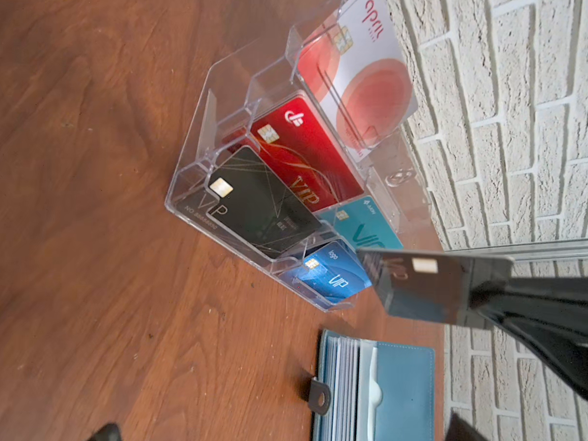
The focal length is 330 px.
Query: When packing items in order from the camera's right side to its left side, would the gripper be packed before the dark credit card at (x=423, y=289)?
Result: no
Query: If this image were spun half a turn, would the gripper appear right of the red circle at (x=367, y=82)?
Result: yes
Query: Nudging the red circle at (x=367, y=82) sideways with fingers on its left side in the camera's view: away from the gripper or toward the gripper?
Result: away from the gripper
